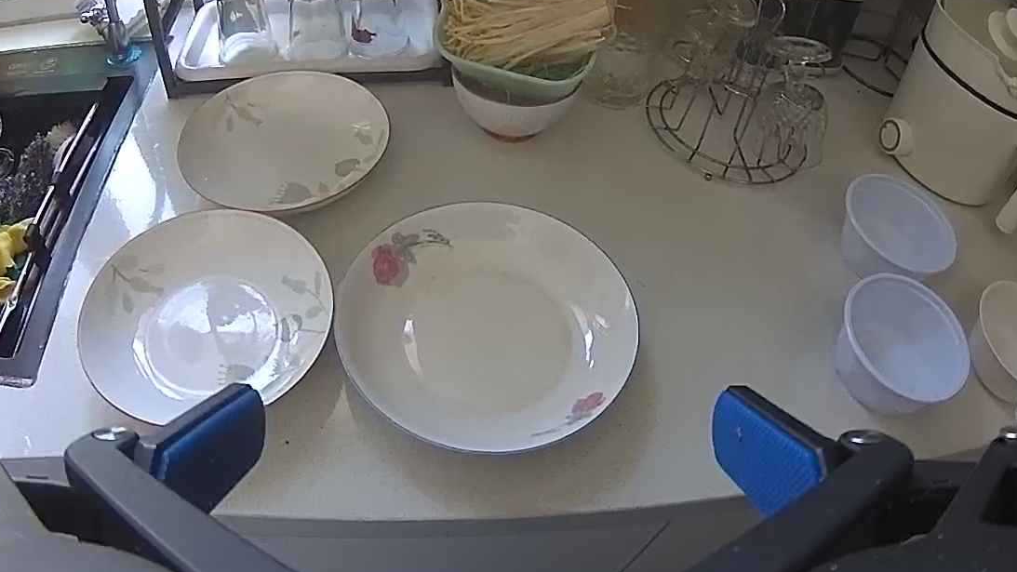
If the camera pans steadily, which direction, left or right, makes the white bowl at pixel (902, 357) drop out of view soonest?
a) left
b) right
a

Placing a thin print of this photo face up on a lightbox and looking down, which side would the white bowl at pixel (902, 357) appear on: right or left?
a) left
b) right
b

